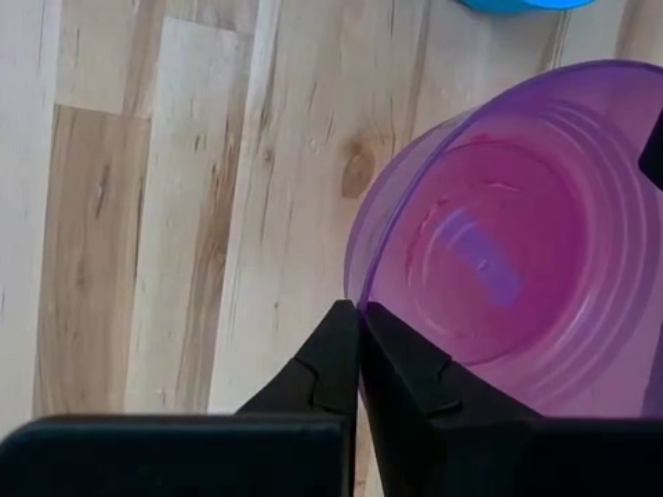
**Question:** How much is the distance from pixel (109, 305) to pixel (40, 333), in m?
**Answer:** approximately 0.035 m

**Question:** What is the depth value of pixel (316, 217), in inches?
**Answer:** approximately 9.7 in

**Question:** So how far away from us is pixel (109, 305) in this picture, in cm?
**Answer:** approximately 22.4 cm

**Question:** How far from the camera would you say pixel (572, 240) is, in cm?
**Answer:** approximately 14.8 cm

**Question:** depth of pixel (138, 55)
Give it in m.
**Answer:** approximately 0.212 m

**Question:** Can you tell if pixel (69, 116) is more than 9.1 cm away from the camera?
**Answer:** yes

